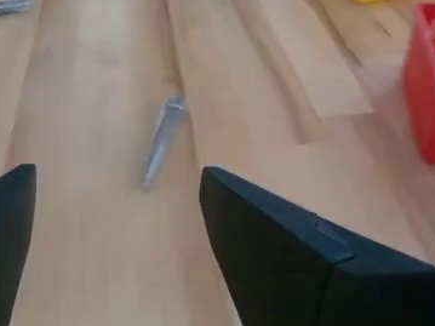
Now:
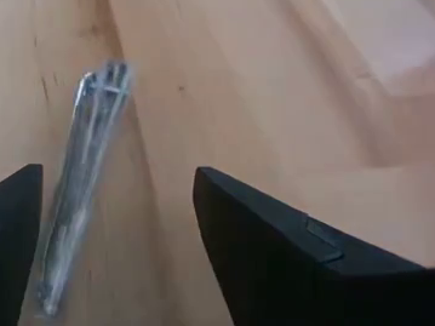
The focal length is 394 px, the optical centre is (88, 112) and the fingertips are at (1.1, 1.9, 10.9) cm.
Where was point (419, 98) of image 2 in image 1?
[334, 117]
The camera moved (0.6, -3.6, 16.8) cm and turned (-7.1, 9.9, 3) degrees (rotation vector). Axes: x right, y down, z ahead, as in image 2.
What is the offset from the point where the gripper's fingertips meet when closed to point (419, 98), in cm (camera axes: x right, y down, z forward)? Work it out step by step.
In image 1: (334, 117)
Lens distortion: small
Without the rotation = (334, 117) rotated by (7.1, -9.9, -3) degrees = (248, 59)
Disparity in x = 248 - 419 = -171 px
Pixels from centre = 248 - 88 = 160 px
Depth = (focal length * move right - pixels from centre * move ahead) / disparity = (394 * 0.6 - 160 * 16.8) / (-171) = (236.4 - 2688) / (-171) = -2451.6 / (-171) = 14.3 cm
Right of the camera ~ 12.2 cm
Down from the camera ~ -0.5 cm
Offset = (right, down, depth) - fingertips = (12.2, -0.5, 14.3) - (1.1, 1.9, 10.9) = (11.1, -2.4, 3.4) cm
Between the fingers? no
